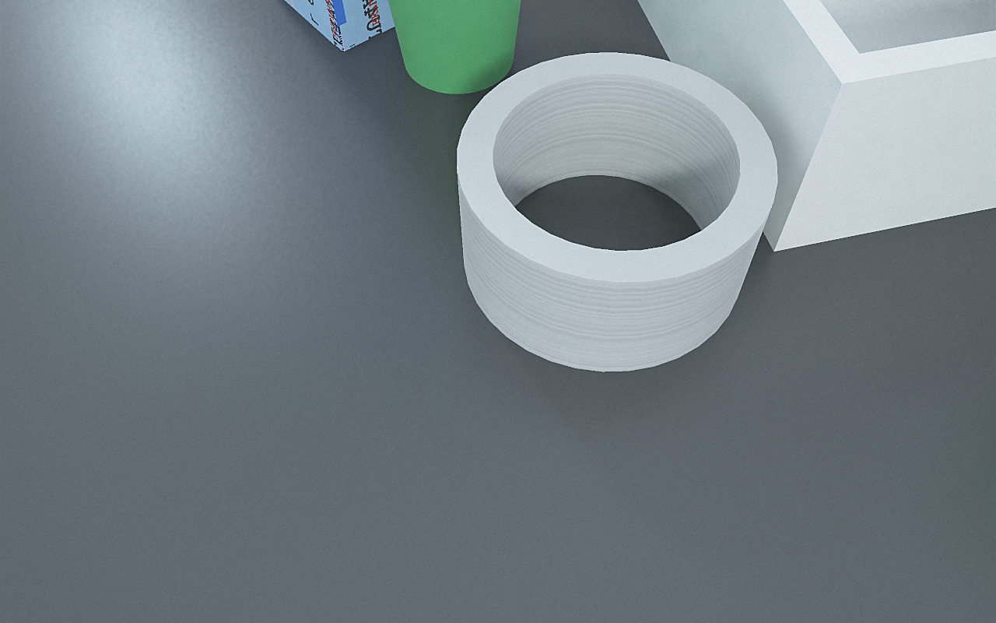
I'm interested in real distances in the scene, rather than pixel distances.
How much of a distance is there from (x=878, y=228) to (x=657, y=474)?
12.9 cm

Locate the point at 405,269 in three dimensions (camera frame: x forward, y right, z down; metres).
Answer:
(0.296, -0.032, -0.015)

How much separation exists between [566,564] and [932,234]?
0.594 feet

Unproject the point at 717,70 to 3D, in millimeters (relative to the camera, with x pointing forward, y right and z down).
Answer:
(315, 82, -90)

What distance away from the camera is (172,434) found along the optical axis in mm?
260

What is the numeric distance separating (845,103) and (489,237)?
0.362 feet

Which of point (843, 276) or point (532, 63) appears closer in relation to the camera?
point (843, 276)

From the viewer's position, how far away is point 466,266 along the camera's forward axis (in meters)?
0.286

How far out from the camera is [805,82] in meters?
0.256

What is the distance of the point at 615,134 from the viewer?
303 mm

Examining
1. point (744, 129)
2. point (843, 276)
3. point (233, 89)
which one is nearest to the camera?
point (744, 129)

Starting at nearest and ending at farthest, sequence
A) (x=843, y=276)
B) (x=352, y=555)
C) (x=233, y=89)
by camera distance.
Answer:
1. (x=352, y=555)
2. (x=843, y=276)
3. (x=233, y=89)

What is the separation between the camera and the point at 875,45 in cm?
35.8

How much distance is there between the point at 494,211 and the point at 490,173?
15mm

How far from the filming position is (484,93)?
1.143ft

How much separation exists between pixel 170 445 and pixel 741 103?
0.210 m

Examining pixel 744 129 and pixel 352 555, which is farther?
pixel 744 129

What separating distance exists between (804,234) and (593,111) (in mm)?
85

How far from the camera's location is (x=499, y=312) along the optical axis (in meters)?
0.272

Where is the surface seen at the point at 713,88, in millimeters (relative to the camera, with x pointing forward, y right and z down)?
(277, 71, -73)

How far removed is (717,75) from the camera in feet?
1.035

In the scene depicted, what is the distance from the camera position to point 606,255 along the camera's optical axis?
0.237 metres
